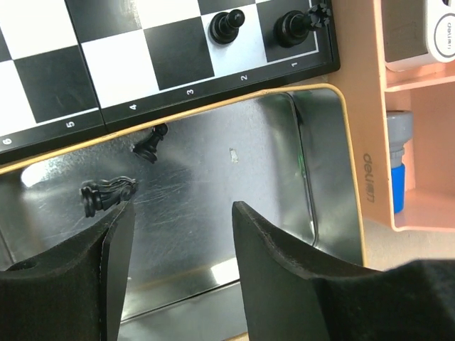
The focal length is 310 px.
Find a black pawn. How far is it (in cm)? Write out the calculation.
Pixel: (225, 24)
Endpoints: (213, 18), (238, 31)
Apparent span = √((238 − 213)² + (31 − 18)²) = 28 px
Actual span ≈ 1.5 cm
Depth = focal length × actual span ÷ apparent span = 310 × 1.5 ÷ 28 = 16.6 cm
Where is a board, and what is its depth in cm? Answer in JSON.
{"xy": [15, 77], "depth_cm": 14.8}
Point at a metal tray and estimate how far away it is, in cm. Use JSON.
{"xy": [259, 152], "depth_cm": 19.5}
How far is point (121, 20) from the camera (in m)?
0.153
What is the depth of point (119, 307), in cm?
11.6
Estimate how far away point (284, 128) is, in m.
0.195
